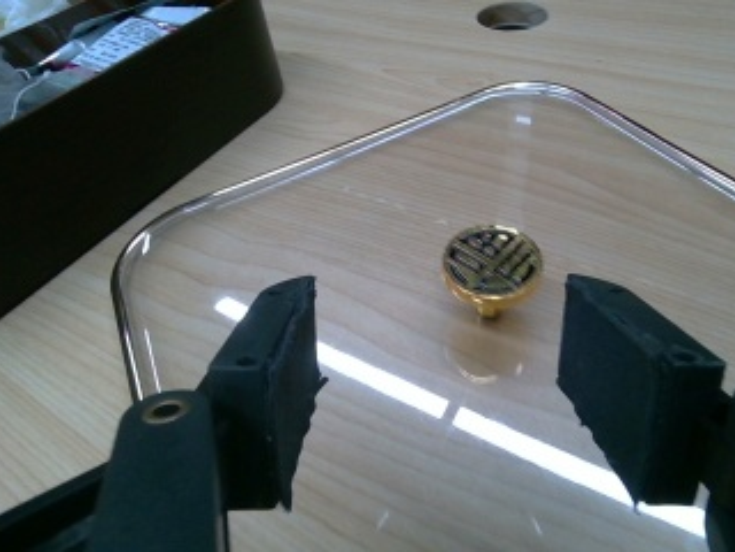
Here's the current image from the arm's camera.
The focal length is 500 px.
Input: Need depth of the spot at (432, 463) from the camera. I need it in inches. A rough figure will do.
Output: 6 in
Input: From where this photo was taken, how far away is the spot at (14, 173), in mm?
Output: 202 mm
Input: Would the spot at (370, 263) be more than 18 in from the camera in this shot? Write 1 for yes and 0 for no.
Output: 0
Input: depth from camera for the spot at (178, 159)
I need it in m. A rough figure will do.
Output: 0.26 m
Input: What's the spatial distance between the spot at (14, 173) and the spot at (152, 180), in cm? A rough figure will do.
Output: 6 cm
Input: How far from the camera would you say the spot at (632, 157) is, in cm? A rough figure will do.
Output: 23 cm
